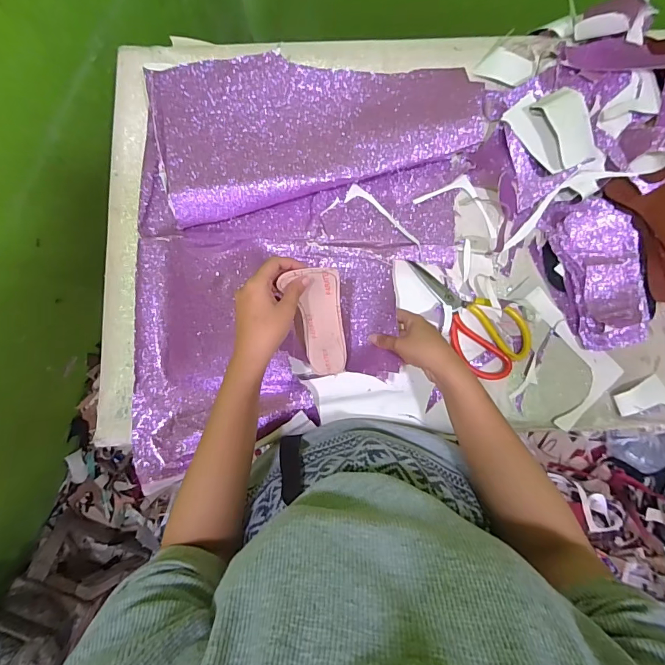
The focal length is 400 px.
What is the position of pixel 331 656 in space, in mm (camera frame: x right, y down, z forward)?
(-1, 165, 213)

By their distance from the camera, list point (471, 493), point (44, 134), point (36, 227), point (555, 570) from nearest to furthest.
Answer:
point (555, 570) → point (471, 493) → point (44, 134) → point (36, 227)

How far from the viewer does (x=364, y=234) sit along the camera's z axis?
578mm

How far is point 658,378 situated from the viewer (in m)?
0.58

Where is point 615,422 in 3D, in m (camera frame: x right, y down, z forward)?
(0.390, 0.123, 0.578)

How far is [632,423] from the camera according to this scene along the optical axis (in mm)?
569

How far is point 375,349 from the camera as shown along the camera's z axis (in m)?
0.54

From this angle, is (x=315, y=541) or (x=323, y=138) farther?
(x=323, y=138)

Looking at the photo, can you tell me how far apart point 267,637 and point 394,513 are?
0.13 meters

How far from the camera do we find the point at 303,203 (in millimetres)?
584

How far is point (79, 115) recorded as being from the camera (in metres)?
0.77

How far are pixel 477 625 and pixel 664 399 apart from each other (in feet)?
1.67

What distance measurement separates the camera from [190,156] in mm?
526

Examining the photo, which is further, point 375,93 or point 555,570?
point 375,93

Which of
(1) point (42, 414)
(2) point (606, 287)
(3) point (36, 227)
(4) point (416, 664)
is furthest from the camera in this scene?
(1) point (42, 414)

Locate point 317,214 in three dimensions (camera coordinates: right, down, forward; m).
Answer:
(-0.023, -0.176, 0.582)

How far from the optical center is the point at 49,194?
77.6 centimetres

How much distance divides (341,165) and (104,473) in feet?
4.01

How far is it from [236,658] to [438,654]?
0.10 m

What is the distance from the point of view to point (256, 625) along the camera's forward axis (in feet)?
0.74

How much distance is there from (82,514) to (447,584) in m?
1.38

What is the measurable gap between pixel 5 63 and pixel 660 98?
0.97m

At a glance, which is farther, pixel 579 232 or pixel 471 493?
pixel 579 232
